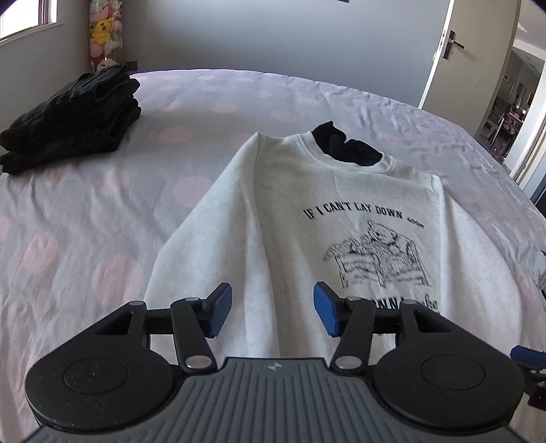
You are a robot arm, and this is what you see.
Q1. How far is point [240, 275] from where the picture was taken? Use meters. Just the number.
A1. 0.234

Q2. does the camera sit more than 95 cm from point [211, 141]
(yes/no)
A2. no

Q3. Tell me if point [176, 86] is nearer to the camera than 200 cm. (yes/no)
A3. yes

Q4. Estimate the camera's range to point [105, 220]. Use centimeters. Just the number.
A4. 30.3

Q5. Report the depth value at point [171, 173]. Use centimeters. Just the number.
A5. 38.5

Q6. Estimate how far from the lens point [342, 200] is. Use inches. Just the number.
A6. 15.2

